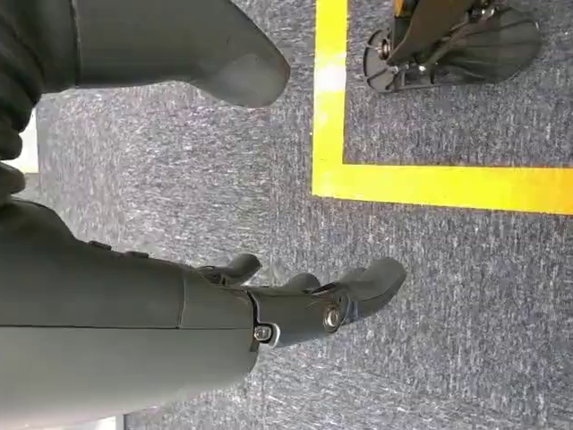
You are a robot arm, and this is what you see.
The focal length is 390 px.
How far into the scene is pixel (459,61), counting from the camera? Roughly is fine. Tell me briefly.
Pixel (459,61) sits about 527 millimeters away.
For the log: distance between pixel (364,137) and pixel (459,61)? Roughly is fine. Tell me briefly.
Straight line: 180 millimeters.
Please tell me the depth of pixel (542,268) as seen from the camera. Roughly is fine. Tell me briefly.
It's roughly 520 millimeters from the lens.
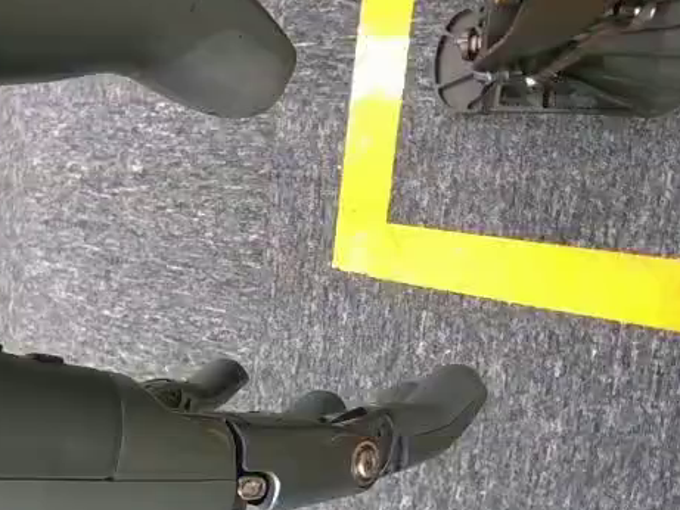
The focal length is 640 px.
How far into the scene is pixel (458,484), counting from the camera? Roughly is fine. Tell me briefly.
Pixel (458,484) sits about 652 millimeters away.
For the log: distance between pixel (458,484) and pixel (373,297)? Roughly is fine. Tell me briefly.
Straight line: 214 millimeters.
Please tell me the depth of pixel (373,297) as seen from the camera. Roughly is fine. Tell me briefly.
It's roughly 695 millimeters from the lens.
